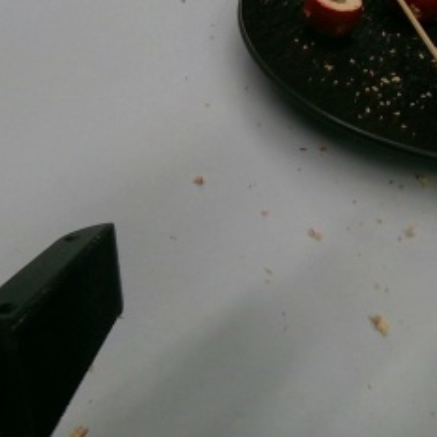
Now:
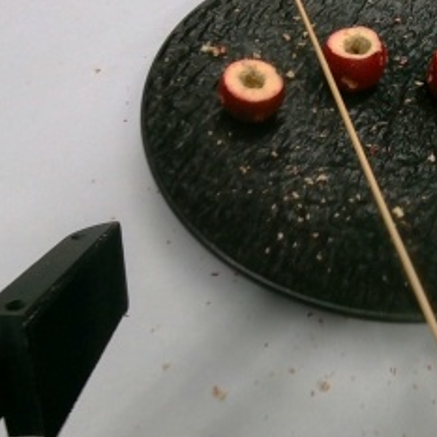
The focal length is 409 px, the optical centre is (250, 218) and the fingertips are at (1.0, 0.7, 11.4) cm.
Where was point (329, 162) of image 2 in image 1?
[399, 69]
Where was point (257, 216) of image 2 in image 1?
[345, 97]
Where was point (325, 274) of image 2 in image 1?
[412, 136]
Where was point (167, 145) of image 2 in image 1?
[263, 41]
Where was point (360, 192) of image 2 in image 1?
[430, 91]
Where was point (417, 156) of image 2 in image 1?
out of view
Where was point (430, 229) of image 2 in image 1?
out of view
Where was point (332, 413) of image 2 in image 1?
[418, 254]
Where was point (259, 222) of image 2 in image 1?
[348, 100]
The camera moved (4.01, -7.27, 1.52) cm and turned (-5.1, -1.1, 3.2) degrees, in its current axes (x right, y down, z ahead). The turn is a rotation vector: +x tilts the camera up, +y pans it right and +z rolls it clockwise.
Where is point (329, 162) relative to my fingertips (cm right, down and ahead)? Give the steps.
Match in image 1: (399, 69)
Lens distortion: small
With the camera's turn undone = (399, 69) rotated by (5.1, 1.1, -3.2) degrees = (404, 16)
Disparity in y = 16 - 162 = -146 px
Pixels from centre = 16 - 218 = -202 px
Depth = (focal length · move down - pixels from centre · move ahead) / disparity = (409 · (-7.27) - (-202) · 1.52) / (-146) = (-2973.43 - (-307.04)) / (-146) = -2666.39 / (-146) = 18.3 cm
Right of the camera = (x - centre x) · depth / focal length = (329 - 250) · 18.3 / 409 = 3.5 cm
Down from the camera = (y - centre y) · depth / focal length = (162 - 218) · 18.3 / 409 = -2.5 cm
Offset = (right, down, depth) - fingertips = (3.5, -2.5, 18.3) - (1.0, 0.7, 11.4) = (2.5, -3.2, 6.9) cm
Is that point where the fingertips would close? no
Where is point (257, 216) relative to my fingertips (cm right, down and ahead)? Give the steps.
Match in image 1: (345, 97)
Lens distortion: small
With the camera's turn undone = (345, 97) rotated by (5.1, 1.1, -3.2) degrees = (348, 50)
Disparity in y = 50 - 216 = -166 px
Pixels from centre = 50 - 218 = -168 px
Depth = (focal length · move down - pixels from centre · move ahead) / disparity = (409 · (-7.27) - (-168) · 1.52) / (-166) = (-2973.43 - (-255.36)) / (-166) = -2718.07 / (-166) = 16.4 cm
Right of the camera = (x - centre x) · depth / focal length = (257 - 250) · 16.4 / 409 = 0.3 cm
Down from the camera = (y - centre y) · depth / focal length = (216 - 218) · 16.4 / 409 = -0.1 cm
Offset = (right, down, depth) - fingertips = (0.3, -0.1, 16.4) - (1.0, 0.7, 11.4) = (-0.7, -0.8, 5.0) cm
Is that point where the fingertips would close? no
